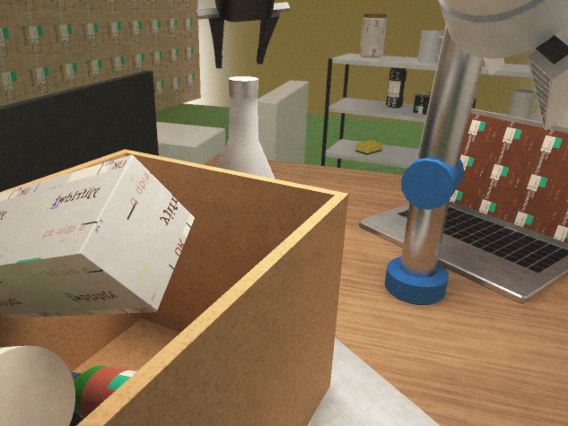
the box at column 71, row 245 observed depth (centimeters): 27.3
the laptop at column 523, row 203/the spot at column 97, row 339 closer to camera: spot at column 97, row 339
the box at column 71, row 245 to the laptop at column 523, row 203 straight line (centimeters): 80.6
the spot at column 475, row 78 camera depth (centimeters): 56.9
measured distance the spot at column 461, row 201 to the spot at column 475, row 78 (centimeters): 42.8
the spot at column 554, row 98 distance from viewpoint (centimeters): 32.8
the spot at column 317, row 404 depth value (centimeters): 49.1
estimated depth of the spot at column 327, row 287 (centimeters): 43.7
